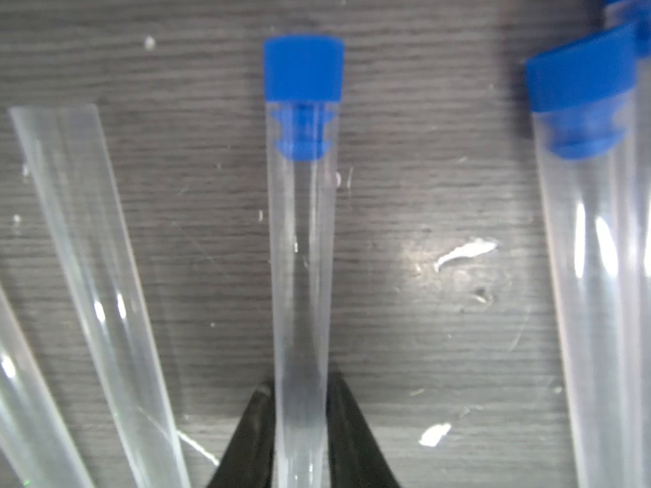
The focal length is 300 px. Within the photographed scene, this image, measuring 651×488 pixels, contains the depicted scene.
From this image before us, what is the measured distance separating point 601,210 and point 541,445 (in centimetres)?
7.5

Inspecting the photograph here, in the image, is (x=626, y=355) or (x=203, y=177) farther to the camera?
(x=626, y=355)

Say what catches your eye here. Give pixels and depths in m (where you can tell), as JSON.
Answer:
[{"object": "stopper", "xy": [302, 67], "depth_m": 0.060}, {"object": "test tube", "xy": [301, 271]}]

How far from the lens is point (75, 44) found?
5.9cm

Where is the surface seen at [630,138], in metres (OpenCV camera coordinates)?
(0.066, -0.022, 0.073)

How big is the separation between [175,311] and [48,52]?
0.214 ft

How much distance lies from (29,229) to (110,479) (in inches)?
3.59

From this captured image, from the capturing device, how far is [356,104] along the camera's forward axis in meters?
0.07

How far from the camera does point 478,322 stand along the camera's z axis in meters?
0.09

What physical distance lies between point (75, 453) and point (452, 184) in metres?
0.15

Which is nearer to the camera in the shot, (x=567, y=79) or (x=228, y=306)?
(x=567, y=79)

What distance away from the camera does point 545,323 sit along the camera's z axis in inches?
3.60

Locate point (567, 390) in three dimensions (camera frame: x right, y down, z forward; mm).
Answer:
(71, 41, 101)

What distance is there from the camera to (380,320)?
8.9 centimetres

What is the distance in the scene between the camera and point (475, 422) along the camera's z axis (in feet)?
0.34

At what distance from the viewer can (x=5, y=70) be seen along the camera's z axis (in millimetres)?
59

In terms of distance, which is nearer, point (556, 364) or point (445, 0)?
point (445, 0)

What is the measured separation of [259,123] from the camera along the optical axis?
0.222 ft
